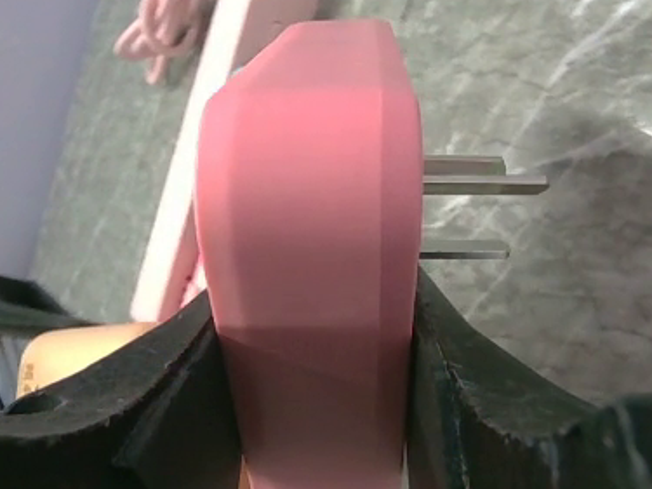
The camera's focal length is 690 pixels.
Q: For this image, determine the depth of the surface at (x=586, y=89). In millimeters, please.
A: approximately 212 mm
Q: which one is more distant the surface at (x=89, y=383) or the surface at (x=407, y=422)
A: the surface at (x=407, y=422)
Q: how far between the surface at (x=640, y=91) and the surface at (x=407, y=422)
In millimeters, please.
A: approximately 134 mm
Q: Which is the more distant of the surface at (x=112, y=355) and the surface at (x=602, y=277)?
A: the surface at (x=602, y=277)
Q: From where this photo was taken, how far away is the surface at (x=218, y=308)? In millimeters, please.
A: approximately 101 mm
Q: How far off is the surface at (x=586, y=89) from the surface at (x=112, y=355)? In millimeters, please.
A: approximately 174 mm
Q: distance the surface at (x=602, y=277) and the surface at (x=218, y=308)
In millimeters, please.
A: approximately 140 mm
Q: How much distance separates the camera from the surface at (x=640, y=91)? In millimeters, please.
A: approximately 197 mm
